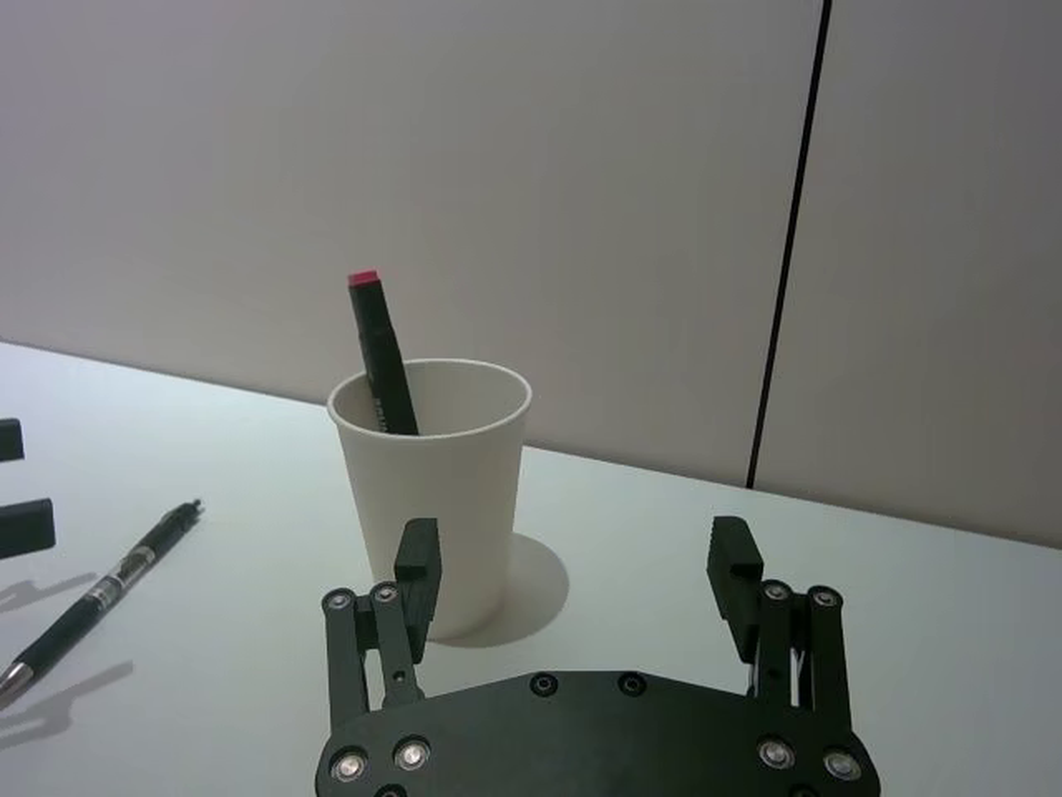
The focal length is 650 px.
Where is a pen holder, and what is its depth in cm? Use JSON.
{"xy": [452, 474], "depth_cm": 25.7}
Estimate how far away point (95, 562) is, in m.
0.352
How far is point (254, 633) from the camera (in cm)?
30.5
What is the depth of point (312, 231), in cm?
48.4
